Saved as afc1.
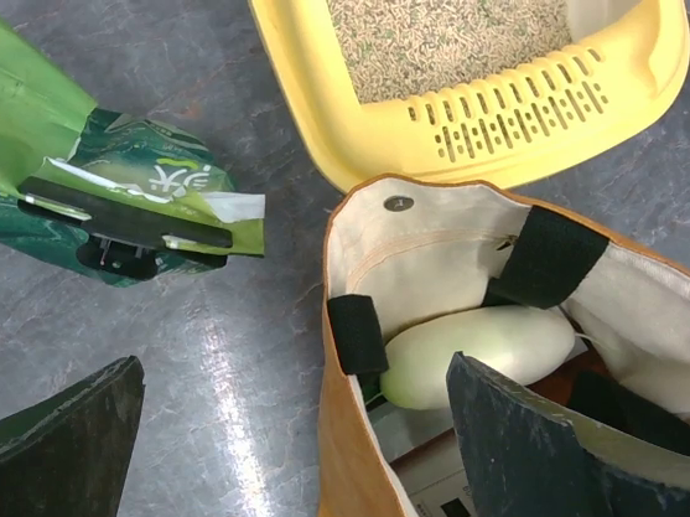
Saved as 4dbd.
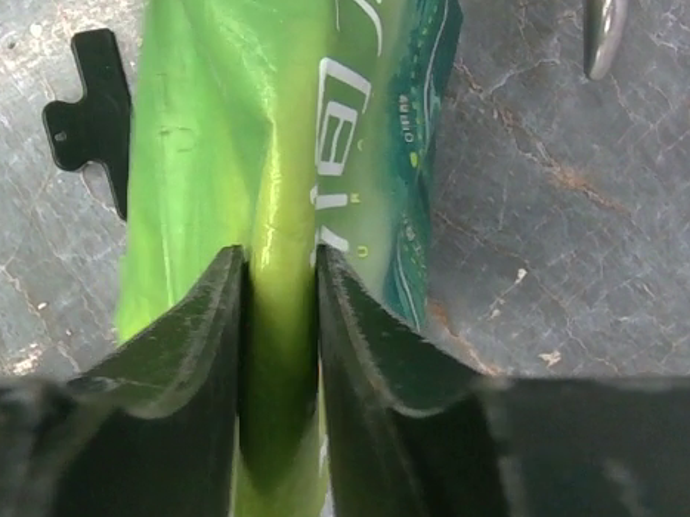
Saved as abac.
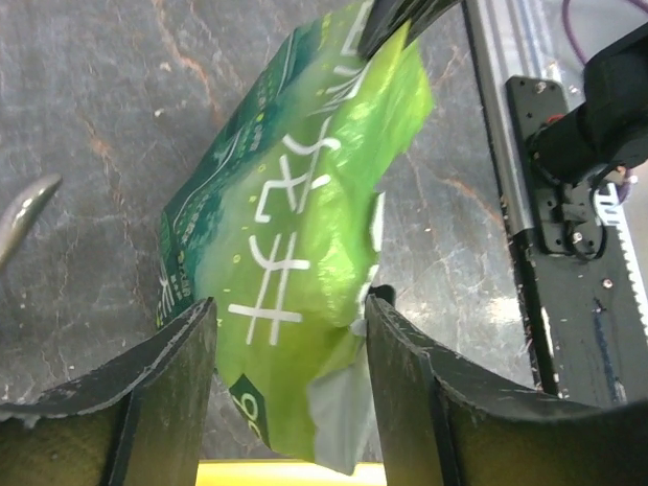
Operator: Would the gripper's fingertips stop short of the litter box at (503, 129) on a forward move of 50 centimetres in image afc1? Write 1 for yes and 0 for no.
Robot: 0
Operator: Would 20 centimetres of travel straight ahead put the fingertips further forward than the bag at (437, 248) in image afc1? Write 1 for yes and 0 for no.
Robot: 1
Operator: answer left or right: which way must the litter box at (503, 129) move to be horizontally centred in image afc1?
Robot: left
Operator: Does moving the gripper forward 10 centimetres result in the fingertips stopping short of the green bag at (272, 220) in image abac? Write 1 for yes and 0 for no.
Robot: 0
